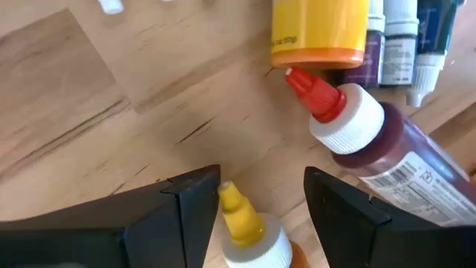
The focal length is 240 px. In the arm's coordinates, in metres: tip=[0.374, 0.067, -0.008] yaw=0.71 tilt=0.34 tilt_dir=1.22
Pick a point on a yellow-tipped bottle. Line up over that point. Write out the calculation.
Yellow-tipped bottle: at (244, 225)
Where the gripper would land: (262, 171)
Error right in the image ≈ -0.014 m
Error up in the image ≈ -0.016 m
Image right, in the arm's axes = (cos(yaw), sin(yaw)) = (cos(0.71), sin(0.71)) = (0.758, 0.652)
Image up, in the arm's axes = (-sin(yaw), cos(yaw)) = (-0.652, 0.758)
Move = error right × image right + error up × image up = -0.014 × (0.758, 0.652) + (-0.016) × (-0.652, 0.758) = (0.000, -0.021) m
New position = tip + move = (0.374, 0.067) + (0.000, -0.021) = (0.374, 0.046) m
Length of the move = √(0.000² + (-0.021)²) = 0.021 m
Lined up already (within 0.02 m)? 0.021 ≥ 0.02, so no
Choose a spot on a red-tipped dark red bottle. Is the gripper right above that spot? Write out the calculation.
Red-tipped dark red bottle: at (372, 134)
Where the gripper would land: (262, 171)
Error right in the image ≈ 0.028 m
Error up in the image ≈ 0.022 m
Image right, in the arm's axes = (cos(yaw), sin(yaw)) = (cos(0.71), sin(0.71)) = (0.758, 0.652)
Image up, in the arm's axes = (-sin(yaw), cos(yaw)) = (-0.652, 0.758)
Move = error right × image right + error up × image up = 0.028 × (0.758, 0.652) + 0.022 × (-0.652, 0.758) = (0.007, 0.035) m
New position = tip + move = (0.374, 0.067) + (0.007, 0.035) = (0.381, 0.102) m
Length of the move = √(0.007² + 0.035²) = 0.036 m
Lined up (within 0.02 m)? 0.036 ≥ 0.02, so no
